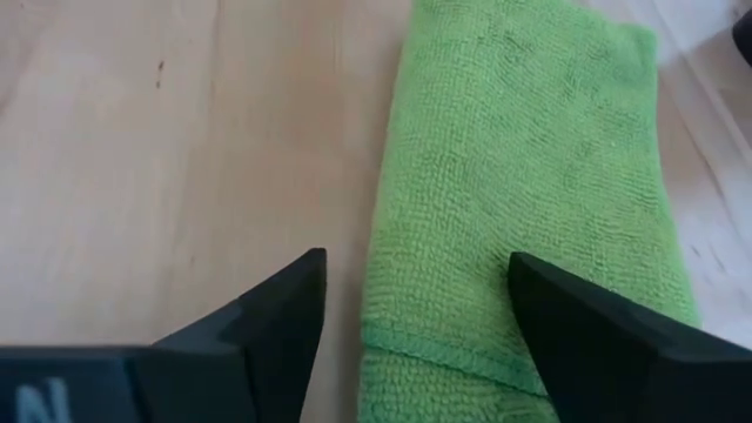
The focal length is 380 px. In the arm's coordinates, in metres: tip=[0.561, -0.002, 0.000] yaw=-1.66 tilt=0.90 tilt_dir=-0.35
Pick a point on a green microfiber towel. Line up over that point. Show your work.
Green microfiber towel: pixel (516, 176)
Going straight down, the gripper lands at: (413, 277)
Error right in the picture ≈ 0.032 m
Error up in the picture ≈ 0.033 m
Picture right, in the arm's axes = (cos(yaw), sin(yaw)) = (cos(-1.66), sin(-1.66)) = (-0.089, -0.996)
Picture up, in the arm's axes = (-sin(yaw), cos(yaw)) = (0.996, -0.089)
Move = error right * picture right + error up * picture up = 0.032 * (-0.089, -0.996) + 0.033 * (0.996, -0.089) = (0.030, -0.035) m
New position = tip + move = (0.561, -0.002) + (0.030, -0.035) = (0.591, -0.037) m
Length of the move = sqrt(0.030^2 + (-0.035)^2) = 0.046 m
Lined up already (within 0.02 m)? 0.046 >= 0.02, so no
